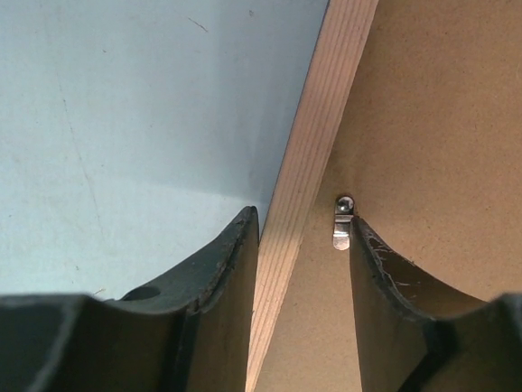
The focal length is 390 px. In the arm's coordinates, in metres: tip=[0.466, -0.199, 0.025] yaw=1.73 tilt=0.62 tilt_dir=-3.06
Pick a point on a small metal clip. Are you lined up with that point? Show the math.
Small metal clip: pixel (343, 205)
Going straight down, the gripper lands at: (308, 223)
Error right in the image ≈ 0.014 m
Error up in the image ≈ 0.006 m
Image right, in the arm's axes = (cos(yaw), sin(yaw)) = (cos(1.73), sin(1.73)) = (-0.159, 0.987)
Image up, in the arm's axes = (-sin(yaw), cos(yaw)) = (-0.987, -0.159)
Move = error right × image right + error up × image up = 0.014 × (-0.159, 0.987) + 0.006 × (-0.987, -0.159) = (-0.008, 0.013) m
New position = tip + move = (0.466, -0.199) + (-0.008, 0.013) = (0.458, -0.186) m
Distance to move = √((-0.008)² + 0.013²) = 0.015 m
Lined up (within 0.02 m)? 0.015 < 0.02, so yes
